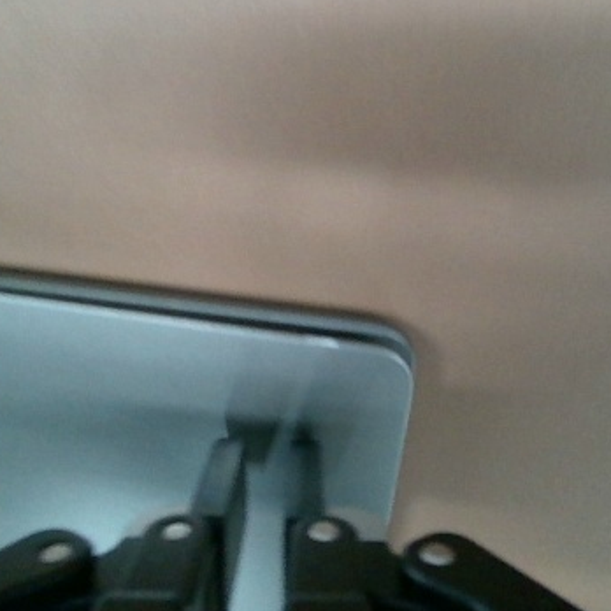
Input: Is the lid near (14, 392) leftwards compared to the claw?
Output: yes
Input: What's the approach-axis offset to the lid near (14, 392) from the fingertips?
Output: 0.8 cm
